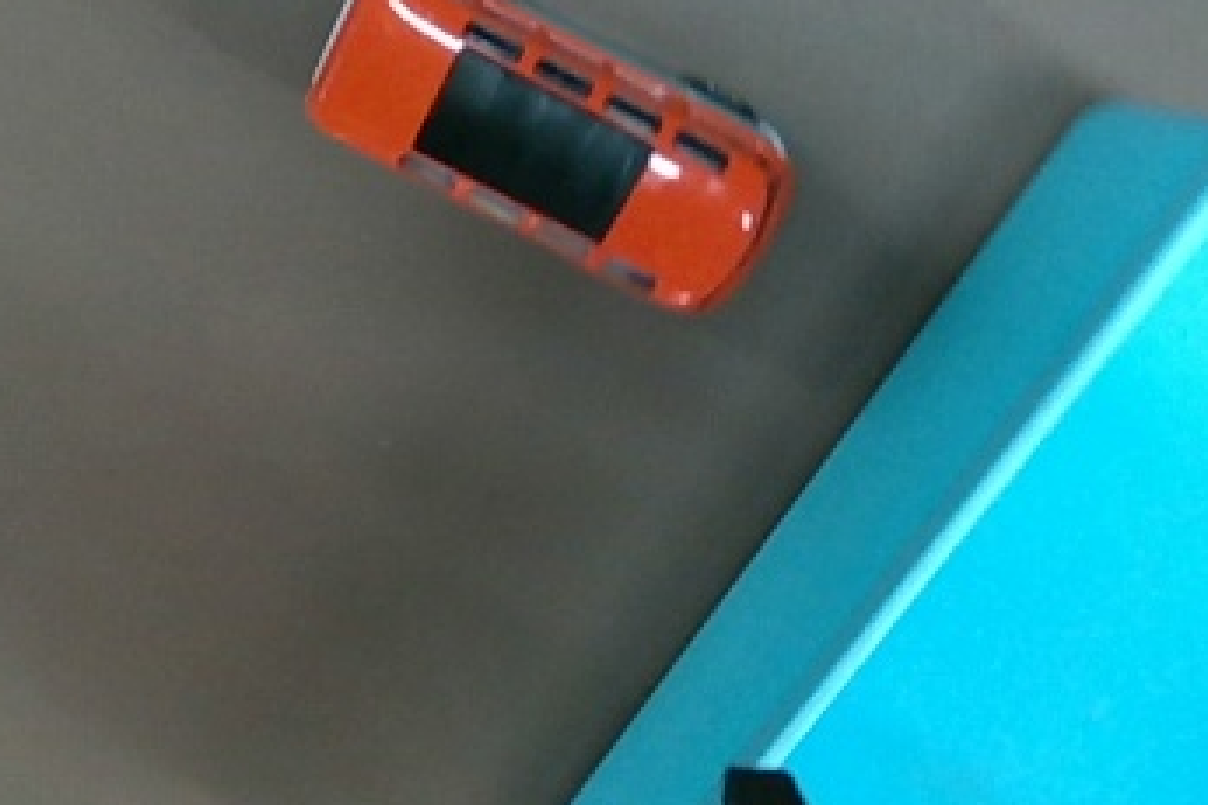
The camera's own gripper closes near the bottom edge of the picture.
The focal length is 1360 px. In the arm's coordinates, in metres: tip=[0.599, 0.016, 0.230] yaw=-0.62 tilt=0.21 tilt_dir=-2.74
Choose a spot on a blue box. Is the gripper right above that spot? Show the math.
Blue box: pixel (1129, 649)
Spot straight below the gripper: (466, 285)
Offset right in the picture ~ 0.194 m
Offset up in the picture ~ -0.107 m
Picture right, in the arm's axes = (cos(yaw), sin(yaw)) = (cos(-0.62), sin(-0.62)) = (0.814, -0.581)
Picture up, in the arm's axes = (-sin(yaw), cos(yaw)) = (0.581, 0.814)
Move = offset right * picture right + offset up * picture up = 0.194 * (0.814, -0.581) + (-0.107) * (0.581, 0.814) = (0.096, -0.200) m
Target = tip + move = (0.599, 0.016) + (0.096, -0.200) = (0.695, -0.184) m
Distance to move = sqrt(0.096**2 + (-0.200)**2) = 0.222 m
Lined up (within 0.02 m)? 0.222 >= 0.02, so no
